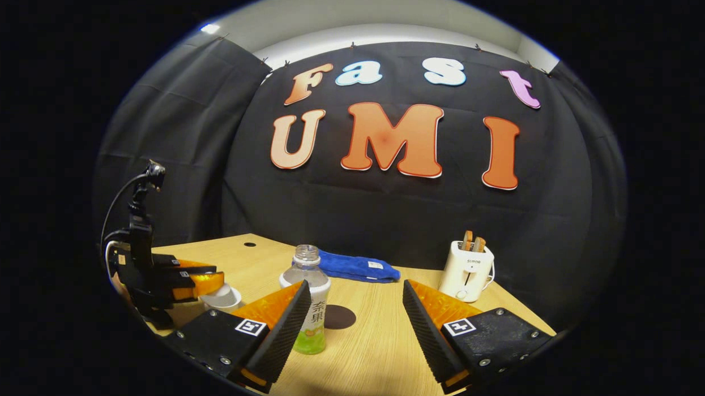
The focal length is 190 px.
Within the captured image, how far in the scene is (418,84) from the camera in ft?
1.883

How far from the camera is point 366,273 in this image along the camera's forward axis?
19.06 inches

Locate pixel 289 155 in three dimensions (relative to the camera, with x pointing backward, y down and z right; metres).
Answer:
(-0.735, -0.211, -0.271)

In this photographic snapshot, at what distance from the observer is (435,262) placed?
0.531 m

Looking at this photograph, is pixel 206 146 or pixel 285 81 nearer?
pixel 206 146

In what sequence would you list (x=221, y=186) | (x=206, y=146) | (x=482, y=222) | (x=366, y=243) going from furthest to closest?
(x=221, y=186)
(x=206, y=146)
(x=366, y=243)
(x=482, y=222)

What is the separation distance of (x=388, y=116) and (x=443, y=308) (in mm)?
658

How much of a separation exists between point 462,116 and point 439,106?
94mm

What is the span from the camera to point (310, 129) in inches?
28.05

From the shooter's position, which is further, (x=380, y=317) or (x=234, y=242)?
(x=234, y=242)

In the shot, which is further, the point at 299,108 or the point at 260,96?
the point at 260,96

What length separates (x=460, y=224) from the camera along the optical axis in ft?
1.616

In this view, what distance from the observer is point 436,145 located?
51.9cm

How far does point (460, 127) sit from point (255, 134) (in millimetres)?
987

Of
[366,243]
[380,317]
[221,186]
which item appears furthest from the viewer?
[221,186]

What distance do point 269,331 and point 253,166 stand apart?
3.008 ft

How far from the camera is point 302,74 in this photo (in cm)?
86.6

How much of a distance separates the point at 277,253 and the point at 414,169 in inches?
22.65

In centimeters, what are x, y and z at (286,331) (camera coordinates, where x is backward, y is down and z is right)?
(-7.1, 8.5, -3.9)

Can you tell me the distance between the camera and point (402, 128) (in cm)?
56.2

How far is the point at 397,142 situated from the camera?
561 millimetres

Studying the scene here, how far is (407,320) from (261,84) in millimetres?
1715

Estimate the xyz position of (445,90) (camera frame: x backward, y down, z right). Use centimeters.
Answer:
(-52.9, -49.2, 36.3)
